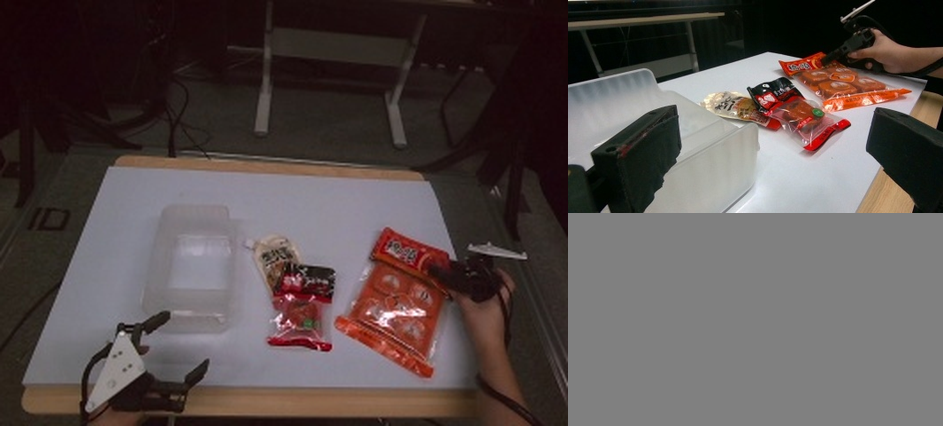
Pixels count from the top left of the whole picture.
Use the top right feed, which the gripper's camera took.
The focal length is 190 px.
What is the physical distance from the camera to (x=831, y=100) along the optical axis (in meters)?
0.36

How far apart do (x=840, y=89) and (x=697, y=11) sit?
1.19 meters

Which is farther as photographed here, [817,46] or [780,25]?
[780,25]

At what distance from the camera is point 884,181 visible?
0.22 m

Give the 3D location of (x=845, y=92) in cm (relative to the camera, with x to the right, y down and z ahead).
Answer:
(17.7, -2.8, 37.4)

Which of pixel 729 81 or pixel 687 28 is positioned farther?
pixel 687 28

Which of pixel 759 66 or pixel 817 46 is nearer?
pixel 759 66

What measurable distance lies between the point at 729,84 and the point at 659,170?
1.353 ft

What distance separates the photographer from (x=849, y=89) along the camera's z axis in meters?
0.38

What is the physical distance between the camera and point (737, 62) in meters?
0.65

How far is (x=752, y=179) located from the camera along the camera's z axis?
193mm

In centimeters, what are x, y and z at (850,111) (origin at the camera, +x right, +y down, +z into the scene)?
(17.2, 0.8, 34.8)

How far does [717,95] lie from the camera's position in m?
0.39

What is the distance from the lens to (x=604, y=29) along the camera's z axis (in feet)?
4.93

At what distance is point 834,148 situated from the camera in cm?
26.2

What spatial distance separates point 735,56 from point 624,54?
4.768 ft

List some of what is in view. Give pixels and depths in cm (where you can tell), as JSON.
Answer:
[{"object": "beige pouch", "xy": [731, 104], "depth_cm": 34.9}, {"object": "black-and-red pack", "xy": [793, 110], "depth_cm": 29.7}, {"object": "clear plastic container", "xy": [701, 146]}]

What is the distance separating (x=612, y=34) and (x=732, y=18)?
0.98 meters
